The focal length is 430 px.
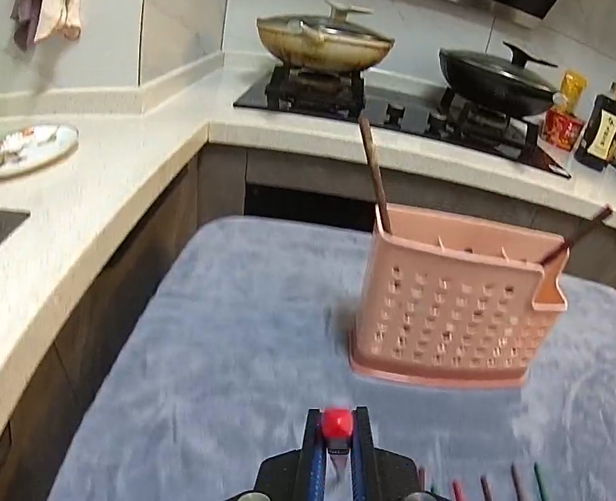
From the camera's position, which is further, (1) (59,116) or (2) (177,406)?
(1) (59,116)

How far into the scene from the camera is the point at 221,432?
313 millimetres

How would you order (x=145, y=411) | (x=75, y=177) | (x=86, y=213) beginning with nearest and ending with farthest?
(x=145, y=411) < (x=86, y=213) < (x=75, y=177)

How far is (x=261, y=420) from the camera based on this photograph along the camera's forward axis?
1.072 ft

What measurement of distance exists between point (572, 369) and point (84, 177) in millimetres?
652

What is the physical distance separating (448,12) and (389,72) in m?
0.269

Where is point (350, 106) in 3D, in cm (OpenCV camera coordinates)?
(9.1, -32.9, 92.7)

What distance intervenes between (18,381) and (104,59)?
2.119ft

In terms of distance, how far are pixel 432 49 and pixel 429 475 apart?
1210 millimetres

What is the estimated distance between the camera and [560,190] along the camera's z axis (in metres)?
0.763

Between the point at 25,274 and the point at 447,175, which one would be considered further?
the point at 447,175

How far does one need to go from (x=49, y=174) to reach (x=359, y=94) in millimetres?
695

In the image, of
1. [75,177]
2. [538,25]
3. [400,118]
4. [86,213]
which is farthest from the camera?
[538,25]

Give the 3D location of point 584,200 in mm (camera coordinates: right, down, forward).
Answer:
(567, -123, 749)

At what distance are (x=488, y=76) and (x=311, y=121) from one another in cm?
41.2

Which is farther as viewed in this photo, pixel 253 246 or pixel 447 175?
pixel 447 175

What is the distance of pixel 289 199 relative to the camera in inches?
32.91

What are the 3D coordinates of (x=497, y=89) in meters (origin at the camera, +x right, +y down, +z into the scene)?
(0.411, -0.375, 0.842)

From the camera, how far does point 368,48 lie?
83.8 centimetres

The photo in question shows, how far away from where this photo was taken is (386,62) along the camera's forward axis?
120.0cm

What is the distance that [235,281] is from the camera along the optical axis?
1.563 feet

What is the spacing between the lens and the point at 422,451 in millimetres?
313

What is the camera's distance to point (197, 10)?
911 millimetres
